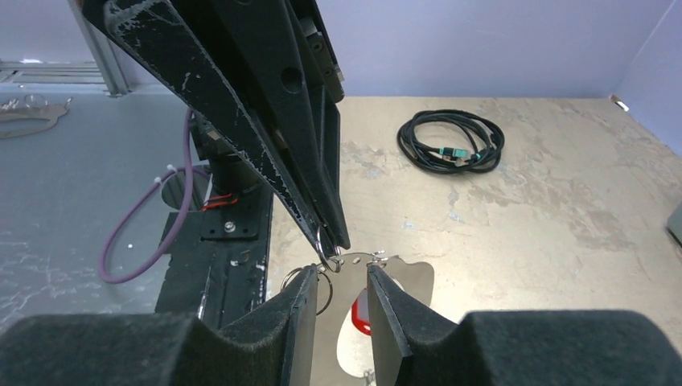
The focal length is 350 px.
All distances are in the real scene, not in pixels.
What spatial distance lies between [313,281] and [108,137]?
23.35 inches

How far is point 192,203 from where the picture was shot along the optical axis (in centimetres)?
47.2

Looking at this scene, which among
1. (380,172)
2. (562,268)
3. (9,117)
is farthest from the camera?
(9,117)

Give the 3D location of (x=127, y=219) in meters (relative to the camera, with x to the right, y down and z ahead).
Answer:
(-0.282, 0.028, 0.445)

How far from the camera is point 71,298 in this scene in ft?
1.195

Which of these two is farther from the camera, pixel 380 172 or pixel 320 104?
pixel 380 172

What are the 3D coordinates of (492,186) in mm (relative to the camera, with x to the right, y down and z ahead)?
(222, -17, 531)

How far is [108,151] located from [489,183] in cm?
59.1

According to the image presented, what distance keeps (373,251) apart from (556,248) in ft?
0.792

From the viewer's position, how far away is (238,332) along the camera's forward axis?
74 millimetres

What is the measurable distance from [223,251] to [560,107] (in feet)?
2.320

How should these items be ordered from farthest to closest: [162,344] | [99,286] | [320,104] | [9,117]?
[9,117] → [99,286] → [320,104] → [162,344]

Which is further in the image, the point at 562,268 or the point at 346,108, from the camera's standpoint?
the point at 346,108

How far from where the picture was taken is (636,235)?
1.563 ft

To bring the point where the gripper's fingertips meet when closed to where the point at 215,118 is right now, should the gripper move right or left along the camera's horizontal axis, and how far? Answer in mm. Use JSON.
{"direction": "left", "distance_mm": 47}

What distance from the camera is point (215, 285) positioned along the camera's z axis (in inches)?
15.27

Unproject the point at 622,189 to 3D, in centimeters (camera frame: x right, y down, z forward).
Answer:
(43.4, -1.2, 54.4)

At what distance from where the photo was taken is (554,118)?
0.684m

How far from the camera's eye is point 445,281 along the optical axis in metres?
0.409

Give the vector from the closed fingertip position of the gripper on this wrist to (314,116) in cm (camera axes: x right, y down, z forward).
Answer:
(-1.3, -7.3, 1.5)

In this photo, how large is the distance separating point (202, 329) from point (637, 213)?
0.643 meters

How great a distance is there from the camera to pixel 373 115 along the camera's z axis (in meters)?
0.657

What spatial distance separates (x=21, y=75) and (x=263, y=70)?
86.4 cm

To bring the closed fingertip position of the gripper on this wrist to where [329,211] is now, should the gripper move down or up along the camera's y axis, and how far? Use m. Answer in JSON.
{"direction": "up", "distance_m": 0.029}

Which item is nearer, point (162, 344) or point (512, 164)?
point (162, 344)

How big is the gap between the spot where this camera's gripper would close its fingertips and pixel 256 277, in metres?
0.280

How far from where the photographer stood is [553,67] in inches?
28.47
